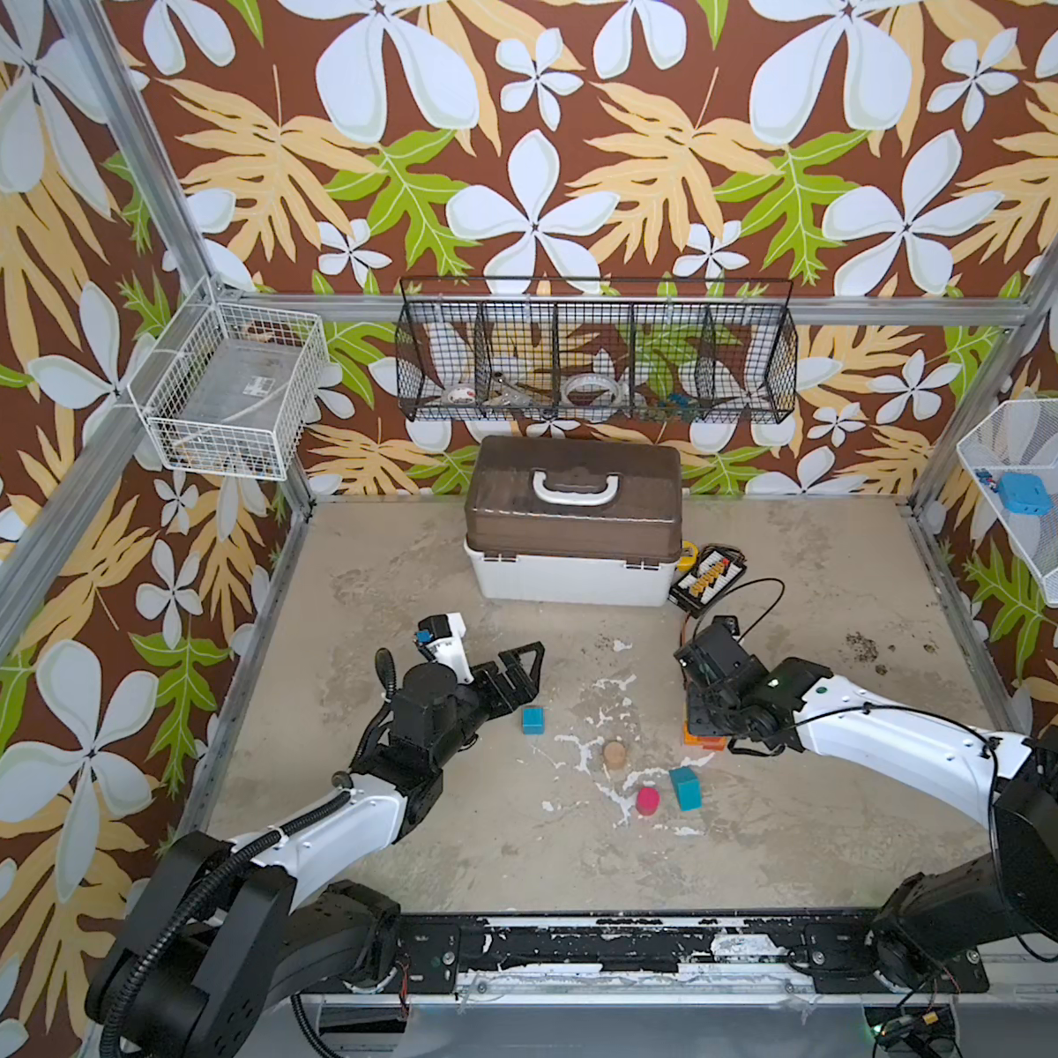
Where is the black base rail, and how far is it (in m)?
(763, 953), 0.768 m
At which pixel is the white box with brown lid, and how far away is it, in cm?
(547, 519), 91.3 cm
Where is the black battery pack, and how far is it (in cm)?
(718, 568), 110.1 cm
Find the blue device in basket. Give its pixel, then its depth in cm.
(1022, 493), 87.2 cm
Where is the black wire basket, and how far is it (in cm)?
(486, 356), 99.6 cm
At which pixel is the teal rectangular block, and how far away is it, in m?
(687, 786), 0.875 m
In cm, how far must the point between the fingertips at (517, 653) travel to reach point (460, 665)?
10.7
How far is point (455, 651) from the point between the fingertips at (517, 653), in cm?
10.8
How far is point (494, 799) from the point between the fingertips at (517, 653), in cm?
20.3
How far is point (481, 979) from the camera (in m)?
0.747
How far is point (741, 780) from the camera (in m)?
0.894
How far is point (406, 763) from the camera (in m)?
0.686
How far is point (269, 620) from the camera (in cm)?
111.5
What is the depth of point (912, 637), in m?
1.043
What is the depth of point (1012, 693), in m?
1.015
